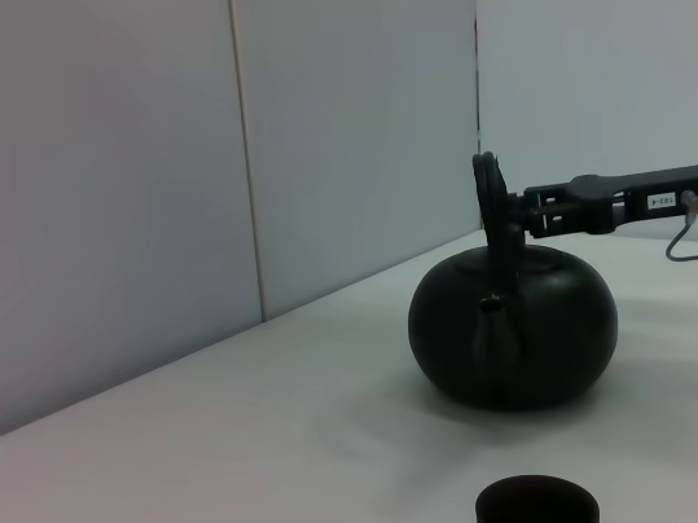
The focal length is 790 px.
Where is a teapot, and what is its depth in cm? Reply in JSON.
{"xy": [513, 321], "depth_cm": 45.5}
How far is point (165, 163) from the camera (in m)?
0.59
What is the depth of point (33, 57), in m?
0.50
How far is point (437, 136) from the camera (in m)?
0.92
